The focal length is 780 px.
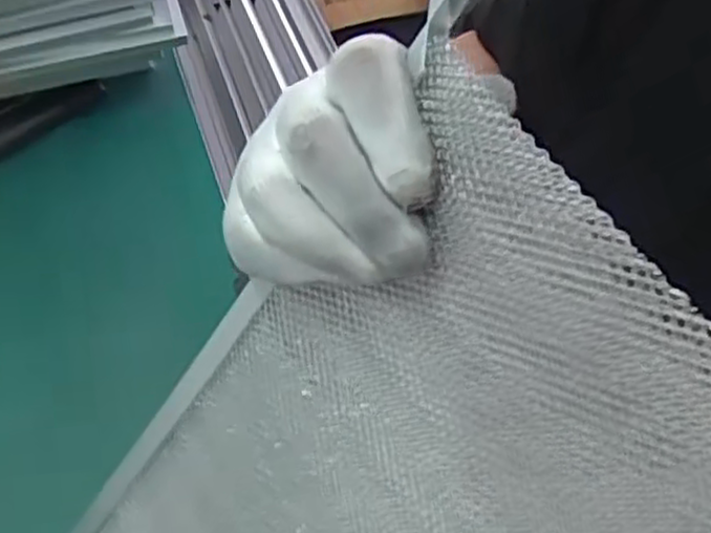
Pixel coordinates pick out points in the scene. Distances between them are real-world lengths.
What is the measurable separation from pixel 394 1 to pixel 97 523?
3.292 feet

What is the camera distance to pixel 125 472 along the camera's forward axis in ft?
1.239

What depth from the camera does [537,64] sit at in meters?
0.314

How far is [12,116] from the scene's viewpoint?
1.851 feet

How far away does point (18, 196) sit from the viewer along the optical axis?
1.818ft

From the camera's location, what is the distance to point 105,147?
59.0 centimetres

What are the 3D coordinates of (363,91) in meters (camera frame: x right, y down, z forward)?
(0.002, -0.052, 0.234)

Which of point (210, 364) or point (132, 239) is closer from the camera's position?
point (210, 364)

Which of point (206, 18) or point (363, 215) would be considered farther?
point (206, 18)

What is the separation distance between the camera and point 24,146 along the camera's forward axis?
1.880ft

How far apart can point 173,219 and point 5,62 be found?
15.8 cm

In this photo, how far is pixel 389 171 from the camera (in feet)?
0.762

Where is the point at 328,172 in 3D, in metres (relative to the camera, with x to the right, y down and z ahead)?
(-0.008, -0.029, 0.237)

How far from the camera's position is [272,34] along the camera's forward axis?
0.941 meters

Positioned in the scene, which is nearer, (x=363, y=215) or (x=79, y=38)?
(x=363, y=215)

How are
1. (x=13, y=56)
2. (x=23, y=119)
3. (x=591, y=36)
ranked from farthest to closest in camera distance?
(x=23, y=119), (x=13, y=56), (x=591, y=36)

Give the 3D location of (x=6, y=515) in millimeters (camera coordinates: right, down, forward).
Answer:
(-187, 133, 414)

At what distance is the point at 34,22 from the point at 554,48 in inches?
14.22

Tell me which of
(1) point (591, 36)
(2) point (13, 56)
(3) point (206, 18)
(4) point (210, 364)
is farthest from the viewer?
(3) point (206, 18)

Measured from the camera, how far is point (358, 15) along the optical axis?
1189mm

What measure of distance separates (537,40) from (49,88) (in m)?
0.382

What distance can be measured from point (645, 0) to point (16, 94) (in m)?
0.440

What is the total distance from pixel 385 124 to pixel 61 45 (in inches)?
14.85
